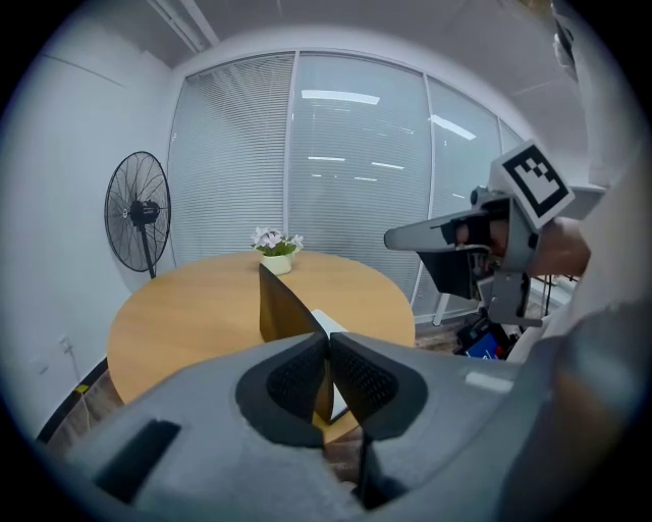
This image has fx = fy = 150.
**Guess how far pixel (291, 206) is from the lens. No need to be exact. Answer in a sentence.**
Pixel (291, 206) appears at a camera distance of 102 centimeters.

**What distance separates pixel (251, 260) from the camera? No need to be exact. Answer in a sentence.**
The distance between the lens and pixel (251, 260) is 74 centimeters.

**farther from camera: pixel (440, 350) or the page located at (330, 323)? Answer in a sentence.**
Of pixel (440, 350) and the page located at (330, 323), the one farther from the camera is pixel (440, 350).

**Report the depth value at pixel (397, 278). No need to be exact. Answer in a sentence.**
Pixel (397, 278) is at a depth of 122 centimeters.

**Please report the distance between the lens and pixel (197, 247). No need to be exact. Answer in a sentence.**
From where the picture was taken, pixel (197, 247) is about 104 centimeters away.

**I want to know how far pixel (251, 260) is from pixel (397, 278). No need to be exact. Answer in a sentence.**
The direct distance between pixel (251, 260) and pixel (397, 278) works out to 111 centimeters.

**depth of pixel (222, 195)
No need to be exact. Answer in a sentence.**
The camera sees pixel (222, 195) at a depth of 96 centimeters.

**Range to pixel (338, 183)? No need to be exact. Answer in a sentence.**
Pixel (338, 183) sits 100 centimeters from the camera.

